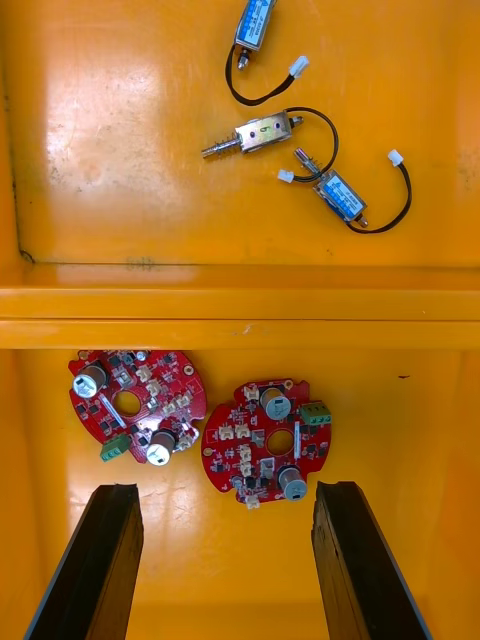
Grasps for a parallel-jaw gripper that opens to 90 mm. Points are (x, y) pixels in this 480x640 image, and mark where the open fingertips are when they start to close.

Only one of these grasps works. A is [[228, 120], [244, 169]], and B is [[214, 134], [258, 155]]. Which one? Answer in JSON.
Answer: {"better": "A", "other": "finger_hits_object"}

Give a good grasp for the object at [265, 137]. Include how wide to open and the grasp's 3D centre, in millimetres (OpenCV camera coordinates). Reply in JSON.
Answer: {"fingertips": [[234, 109], [254, 172]], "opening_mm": 37, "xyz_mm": [8, -100, 231]}

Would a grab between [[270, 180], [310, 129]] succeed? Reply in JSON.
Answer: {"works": false, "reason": "blocked"}

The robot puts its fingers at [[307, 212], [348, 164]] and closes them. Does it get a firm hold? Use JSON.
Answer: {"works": true}

